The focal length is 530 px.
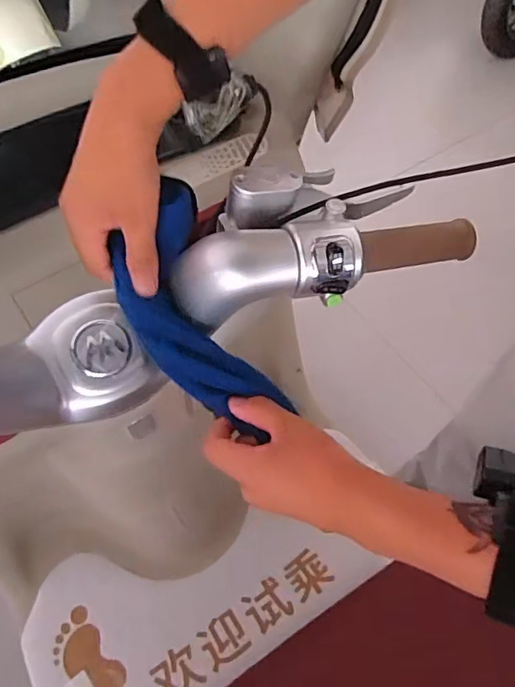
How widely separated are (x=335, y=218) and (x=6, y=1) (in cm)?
192.7

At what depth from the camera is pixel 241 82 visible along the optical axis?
40.0 cm

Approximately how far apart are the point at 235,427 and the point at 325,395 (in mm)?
778

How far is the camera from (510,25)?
6.932 feet

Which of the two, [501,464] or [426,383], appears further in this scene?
[426,383]

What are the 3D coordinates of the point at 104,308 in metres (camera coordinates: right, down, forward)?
(-0.135, -0.031, 0.467)

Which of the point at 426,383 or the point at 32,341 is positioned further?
the point at 426,383

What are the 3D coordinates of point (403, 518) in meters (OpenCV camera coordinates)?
(0.087, 0.104, 0.314)

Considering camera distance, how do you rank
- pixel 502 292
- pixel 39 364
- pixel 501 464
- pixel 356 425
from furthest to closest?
pixel 502 292 → pixel 356 425 → pixel 39 364 → pixel 501 464

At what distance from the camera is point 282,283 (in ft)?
1.294

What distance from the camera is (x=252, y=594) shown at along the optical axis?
37.04 inches

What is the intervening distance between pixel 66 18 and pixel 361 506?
2.355 meters

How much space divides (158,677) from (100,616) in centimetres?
14.7

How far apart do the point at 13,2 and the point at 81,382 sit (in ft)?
6.182

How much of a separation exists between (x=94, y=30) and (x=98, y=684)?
7.855ft

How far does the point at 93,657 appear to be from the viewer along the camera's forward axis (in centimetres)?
89.8

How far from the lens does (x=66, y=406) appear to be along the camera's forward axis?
452 mm

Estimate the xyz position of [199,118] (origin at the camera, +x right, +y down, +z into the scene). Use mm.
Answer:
(-44, -170, 399)

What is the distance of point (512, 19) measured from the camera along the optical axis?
2.102 meters

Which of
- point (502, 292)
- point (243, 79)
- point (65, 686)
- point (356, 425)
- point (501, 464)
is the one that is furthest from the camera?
point (502, 292)

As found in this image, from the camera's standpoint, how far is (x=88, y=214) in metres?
0.393

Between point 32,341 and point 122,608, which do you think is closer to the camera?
point 32,341

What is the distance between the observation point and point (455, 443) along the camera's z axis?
0.902 meters
